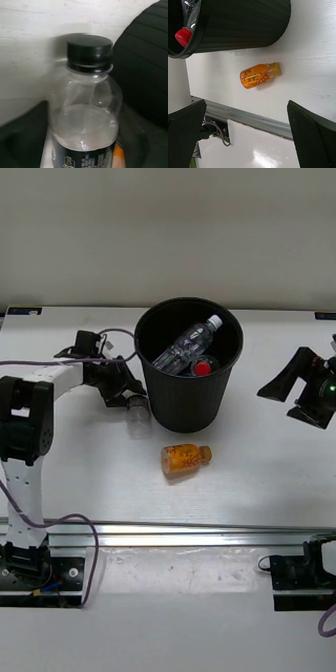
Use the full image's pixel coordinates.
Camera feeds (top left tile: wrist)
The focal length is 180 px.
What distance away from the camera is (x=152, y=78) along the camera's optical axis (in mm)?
141

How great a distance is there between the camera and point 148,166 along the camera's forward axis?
0.072m

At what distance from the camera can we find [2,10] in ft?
0.299

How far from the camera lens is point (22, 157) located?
90mm

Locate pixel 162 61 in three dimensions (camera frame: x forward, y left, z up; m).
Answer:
(0.140, -0.062, 0.018)

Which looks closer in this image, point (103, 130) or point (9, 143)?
point (9, 143)

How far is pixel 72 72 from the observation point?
0.386 feet

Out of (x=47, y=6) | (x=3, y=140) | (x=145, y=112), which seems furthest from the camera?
(x=145, y=112)

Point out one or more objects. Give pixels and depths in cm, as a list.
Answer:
- black-capped bottle [84,129]: 11.3 cm

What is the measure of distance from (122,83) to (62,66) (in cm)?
5.4

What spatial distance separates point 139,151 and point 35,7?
9.3 centimetres

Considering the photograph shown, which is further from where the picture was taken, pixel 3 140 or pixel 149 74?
pixel 149 74

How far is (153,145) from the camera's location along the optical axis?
6.5 centimetres

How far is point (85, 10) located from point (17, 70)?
61 millimetres

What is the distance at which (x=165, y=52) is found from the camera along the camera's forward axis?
5.53 inches

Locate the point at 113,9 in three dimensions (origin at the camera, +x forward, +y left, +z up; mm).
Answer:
(142, -24, 58)

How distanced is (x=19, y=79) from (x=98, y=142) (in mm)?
65

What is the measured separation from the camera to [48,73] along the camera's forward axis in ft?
0.435
